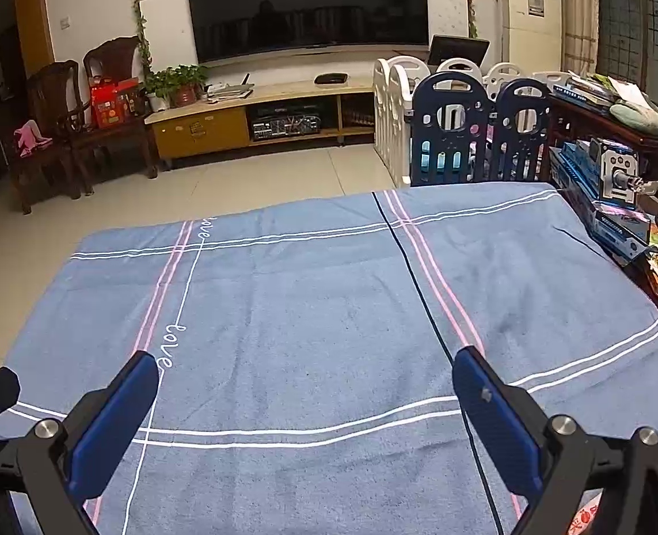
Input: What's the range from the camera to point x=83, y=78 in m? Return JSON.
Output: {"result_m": 1.99}
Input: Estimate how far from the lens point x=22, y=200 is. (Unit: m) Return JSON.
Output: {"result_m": 1.89}
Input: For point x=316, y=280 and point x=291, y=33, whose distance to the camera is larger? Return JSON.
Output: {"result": "point x=291, y=33"}
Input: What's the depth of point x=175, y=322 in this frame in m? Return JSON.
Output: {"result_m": 0.39}
